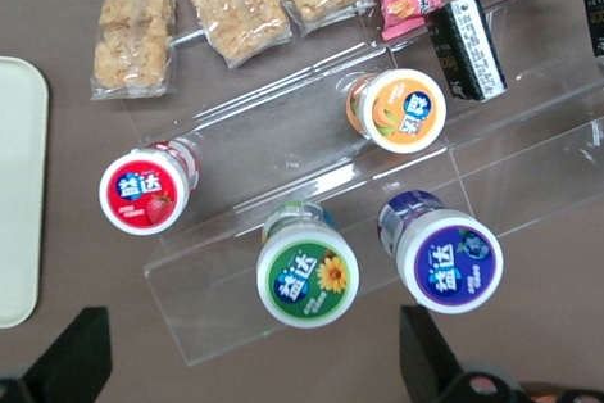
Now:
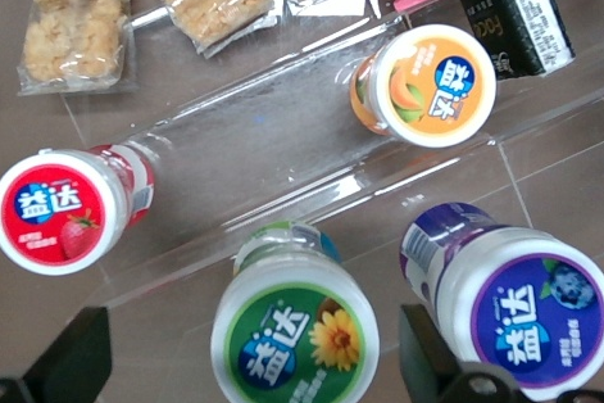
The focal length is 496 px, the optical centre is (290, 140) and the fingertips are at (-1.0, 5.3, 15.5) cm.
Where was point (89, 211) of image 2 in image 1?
[166, 192]
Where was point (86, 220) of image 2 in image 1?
[164, 198]
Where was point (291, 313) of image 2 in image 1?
[306, 258]
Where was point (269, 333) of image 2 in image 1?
[293, 269]
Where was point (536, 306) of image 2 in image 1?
[454, 256]
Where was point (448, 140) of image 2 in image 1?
[411, 148]
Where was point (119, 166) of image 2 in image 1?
[178, 158]
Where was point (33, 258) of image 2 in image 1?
[128, 223]
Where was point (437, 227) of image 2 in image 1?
[402, 206]
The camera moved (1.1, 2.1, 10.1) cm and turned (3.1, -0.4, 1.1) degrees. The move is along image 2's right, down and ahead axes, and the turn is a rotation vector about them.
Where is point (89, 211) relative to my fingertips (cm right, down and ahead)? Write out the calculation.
Same point in image 1: (166, 192)
Lens distortion: small
Corrected for the turn = (166, 192) rotated by (-3.1, 0.4, -1.1) degrees = (170, 222)
Shift in x = 170 − 89 = 81 px
Pixels from centre = 170 − 290 = -120 px
Depth = (focal length × move right − pixels from centre × move ahead) / shift = (496 × 1.1 − (-120) × 10.1) / 81 = (545.6 − (-1212)) / 81 = 1757.6 / 81 = 21.7 cm
Right of the camera = (x − centre x) × depth / focal length = (89 − 290) × 21.7 / 496 = -8.8 cm
Down from the camera = (y − centre y) × depth / focal length = (211 − 140) × 21.7 / 496 = 3.1 cm
Offset = (right, down, depth) − fingertips = (-8.8, 3.1, 21.7) − (-1.0, 5.3, 15.5) = (-7.8, -2.2, 6.2) cm
Between the fingers? no
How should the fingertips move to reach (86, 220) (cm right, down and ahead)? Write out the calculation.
Same point in image 1: (164, 198)
Lens distortion: small
Corrected for the turn = (164, 198) rotated by (-3.1, 0.4, -1.1) degrees = (168, 228)
Shift in x = 168 − 86 = 82 px
Pixels from centre = 168 − 290 = -122 px
Depth = (focal length × move right − pixels from centre × move ahead) / shift = (496 × 1.1 − (-122) × 10.1) / 82 = (545.6 − (-1232.2)) / 82 = 1777.8 / 82 = 21.7 cm
Right of the camera = (x − centre x) × depth / focal length = (86 − 290) × 21.7 / 496 = -8.9 cm
Down from the camera = (y − centre y) × depth / focal length = (220 − 140) × 21.7 / 496 = 3.5 cm
Offset = (right, down, depth) − fingertips = (-8.9, 3.5, 21.7) − (-1.0, 5.3, 15.5) = (-7.9, -1.8, 6.2) cm
Between the fingers? no
